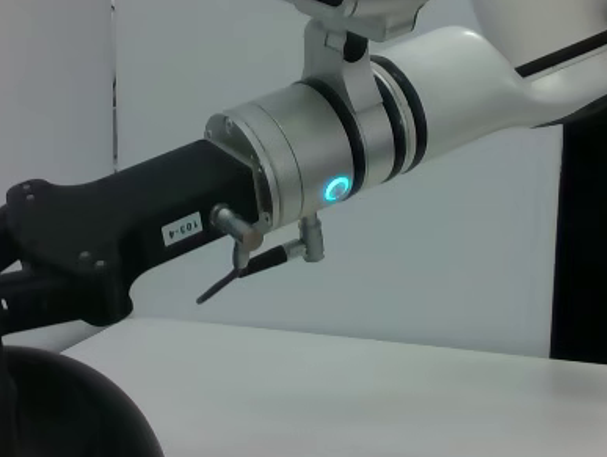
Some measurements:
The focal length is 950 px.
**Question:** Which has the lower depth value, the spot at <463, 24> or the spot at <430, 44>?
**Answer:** the spot at <430, 44>

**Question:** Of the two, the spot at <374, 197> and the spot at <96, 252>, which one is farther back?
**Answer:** the spot at <374, 197>

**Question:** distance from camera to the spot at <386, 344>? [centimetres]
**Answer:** 85.2 centimetres

